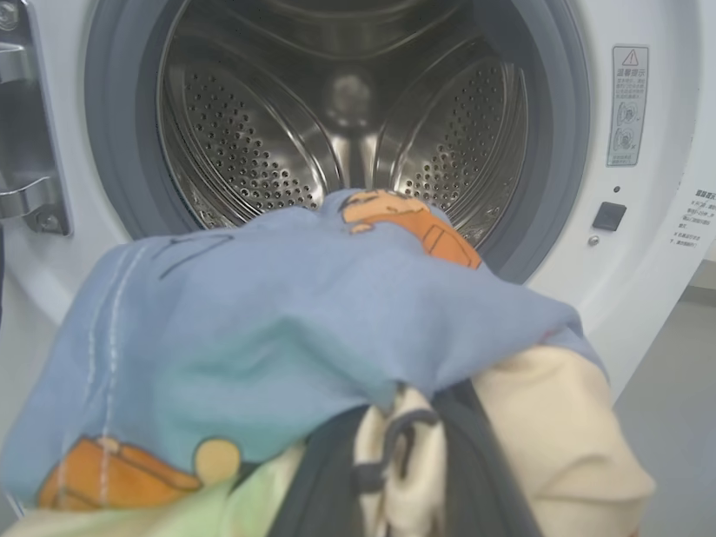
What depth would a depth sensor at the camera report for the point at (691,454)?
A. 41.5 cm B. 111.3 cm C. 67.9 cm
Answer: C. 67.9 cm
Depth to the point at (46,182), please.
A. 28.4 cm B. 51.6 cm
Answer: A. 28.4 cm
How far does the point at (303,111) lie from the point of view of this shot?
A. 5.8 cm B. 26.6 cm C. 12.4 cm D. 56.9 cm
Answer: D. 56.9 cm
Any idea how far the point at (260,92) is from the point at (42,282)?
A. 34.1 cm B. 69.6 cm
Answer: A. 34.1 cm
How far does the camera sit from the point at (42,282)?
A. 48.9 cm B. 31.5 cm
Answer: B. 31.5 cm
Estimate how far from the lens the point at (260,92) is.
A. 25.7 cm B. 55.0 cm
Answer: B. 55.0 cm
